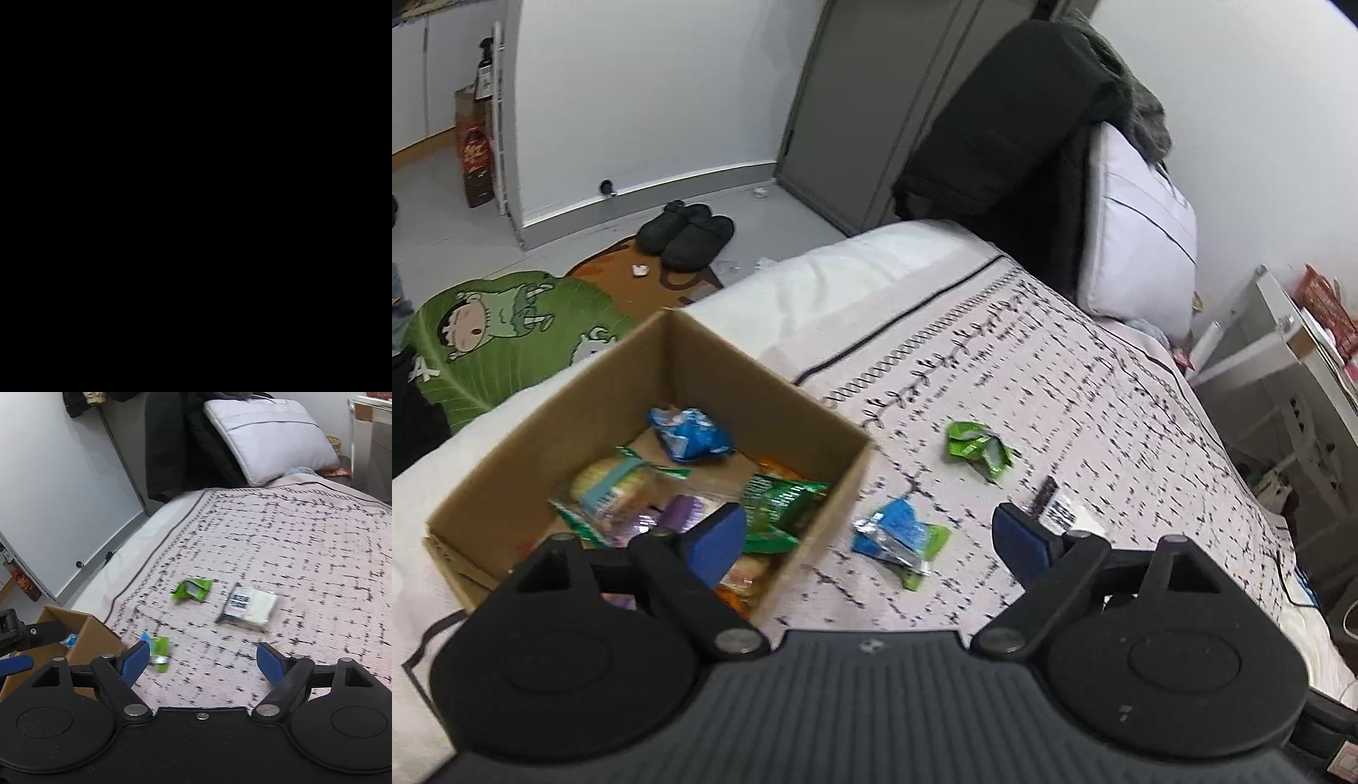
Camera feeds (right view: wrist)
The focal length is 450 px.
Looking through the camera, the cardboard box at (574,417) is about 0.206 metres away.
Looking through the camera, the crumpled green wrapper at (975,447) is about 0.336 metres away.
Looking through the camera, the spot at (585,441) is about 0.224 metres away.
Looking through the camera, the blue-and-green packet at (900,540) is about 0.270 metres away.
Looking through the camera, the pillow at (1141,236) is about 0.516 metres away.
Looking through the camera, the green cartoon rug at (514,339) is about 0.734 metres away.
